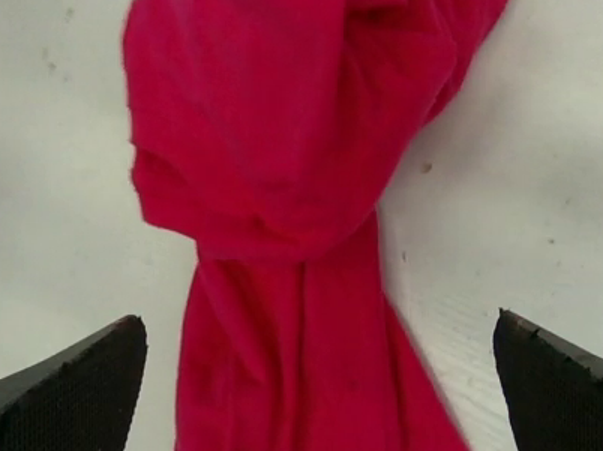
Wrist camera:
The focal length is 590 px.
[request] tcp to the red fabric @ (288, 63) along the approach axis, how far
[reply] The forward distance from the fingertips along the gripper's pointing direction to the red fabric @ (288, 63) is 11.1cm.
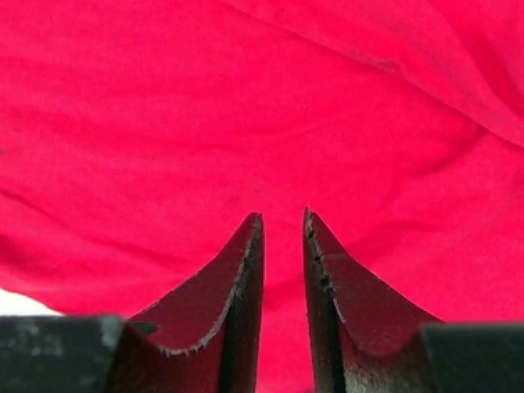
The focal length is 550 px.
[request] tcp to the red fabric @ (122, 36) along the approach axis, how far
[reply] The forward distance from the fingertips along the gripper's pointing direction to the red fabric @ (122, 36) is 17.3cm.
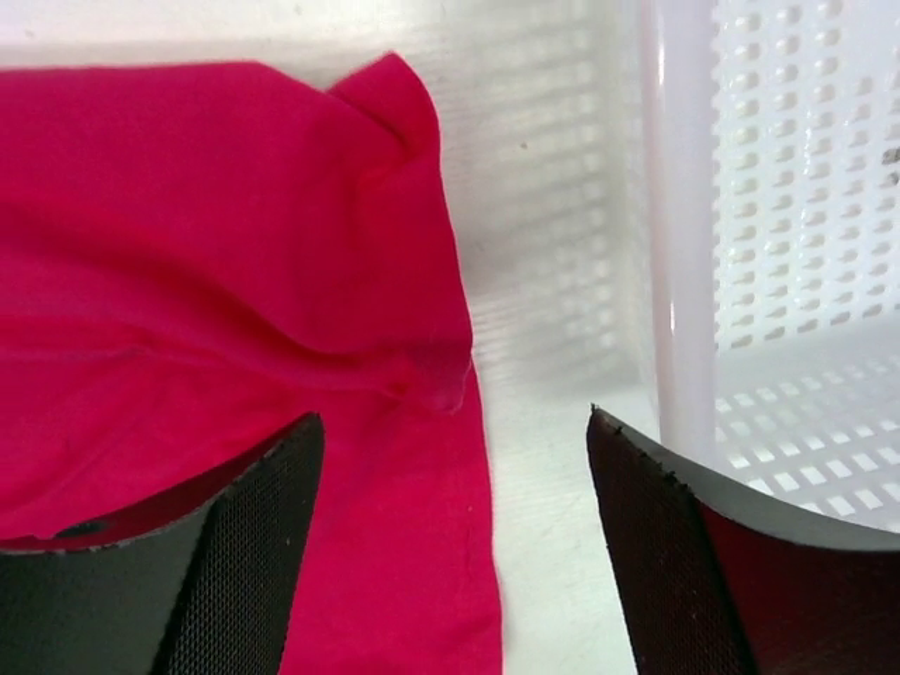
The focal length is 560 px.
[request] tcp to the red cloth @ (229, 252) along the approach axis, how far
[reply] The forward distance from the fingertips along the gripper's pointing direction to the red cloth @ (229, 252) is 4.9cm.
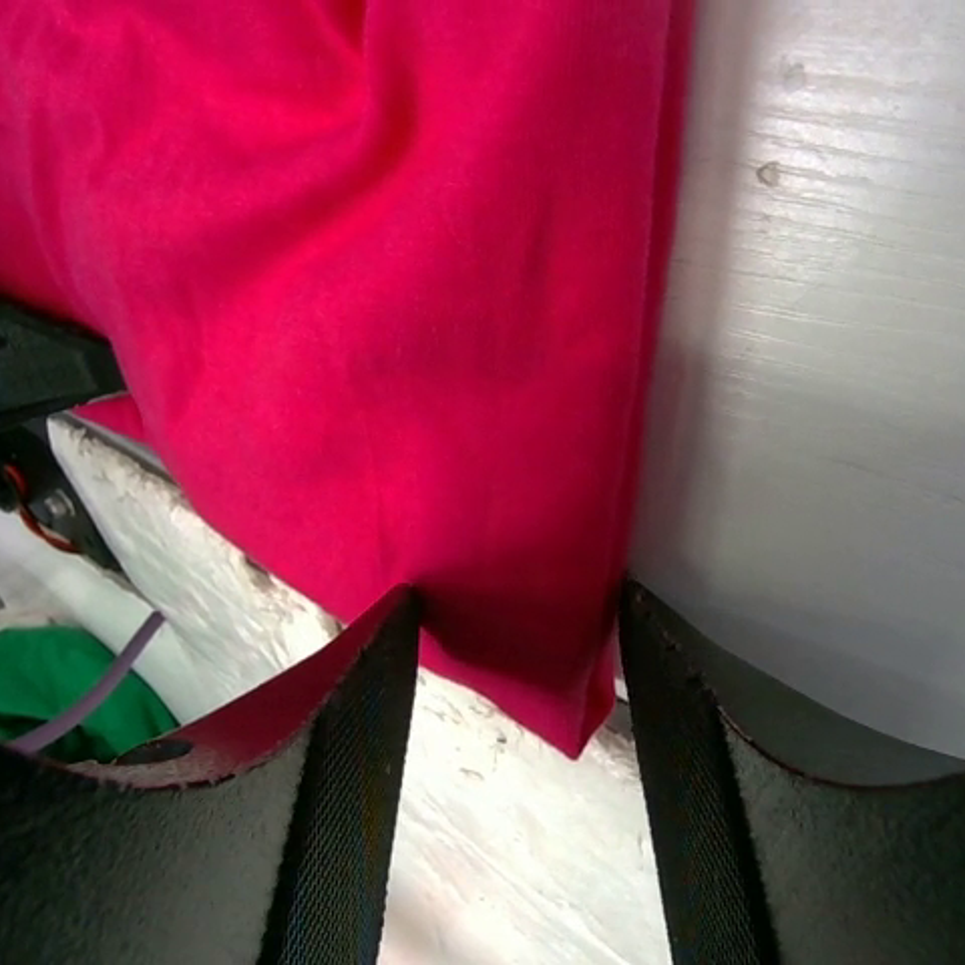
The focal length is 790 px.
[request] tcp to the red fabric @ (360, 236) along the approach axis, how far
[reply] The forward distance from the fingertips along the gripper's pointing direction to the red fabric @ (360, 236) is 2.6cm.
